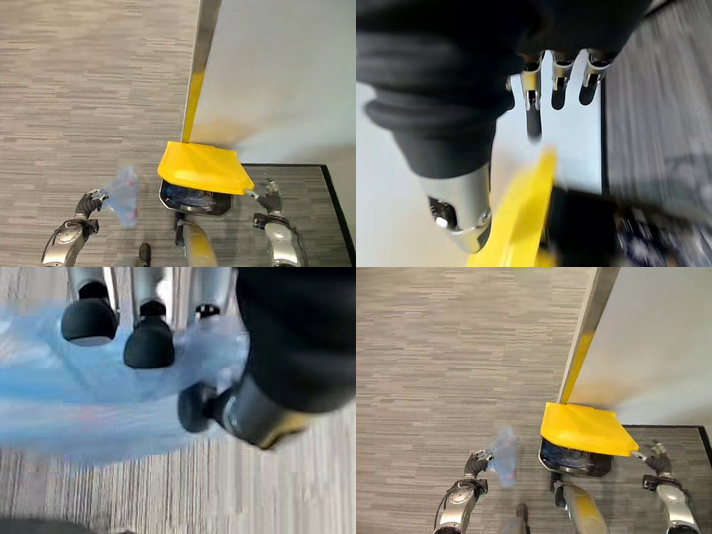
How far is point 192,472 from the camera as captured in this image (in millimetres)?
754

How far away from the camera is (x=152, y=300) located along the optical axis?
0.15m

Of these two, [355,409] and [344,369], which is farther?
[355,409]

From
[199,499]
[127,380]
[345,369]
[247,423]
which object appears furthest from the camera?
[199,499]

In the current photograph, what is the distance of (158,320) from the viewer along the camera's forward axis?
14.8 cm

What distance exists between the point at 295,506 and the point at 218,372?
36.16 inches

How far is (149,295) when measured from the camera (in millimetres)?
145

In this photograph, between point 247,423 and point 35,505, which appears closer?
point 247,423

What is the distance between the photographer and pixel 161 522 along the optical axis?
71.6 centimetres

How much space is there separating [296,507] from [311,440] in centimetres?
19.2

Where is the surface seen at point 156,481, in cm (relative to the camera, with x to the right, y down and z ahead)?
(-4.0, 16.0, 70.5)

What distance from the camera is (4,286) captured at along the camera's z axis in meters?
0.53

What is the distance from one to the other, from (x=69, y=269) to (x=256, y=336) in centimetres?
9.9

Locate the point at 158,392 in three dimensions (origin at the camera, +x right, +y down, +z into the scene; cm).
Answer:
(-0.8, -0.4, 15.0)

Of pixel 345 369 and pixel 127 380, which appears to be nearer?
pixel 345 369

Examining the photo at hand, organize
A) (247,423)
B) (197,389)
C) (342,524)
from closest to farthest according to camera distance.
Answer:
(247,423) → (197,389) → (342,524)

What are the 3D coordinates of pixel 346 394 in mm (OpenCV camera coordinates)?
(39, -1, 75)

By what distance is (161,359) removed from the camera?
13.5 cm

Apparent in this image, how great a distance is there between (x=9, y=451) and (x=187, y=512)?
376mm

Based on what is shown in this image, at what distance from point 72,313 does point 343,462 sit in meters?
1.13

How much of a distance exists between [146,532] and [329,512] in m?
0.63

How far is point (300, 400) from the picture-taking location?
8.1 centimetres

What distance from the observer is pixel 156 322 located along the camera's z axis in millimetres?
146
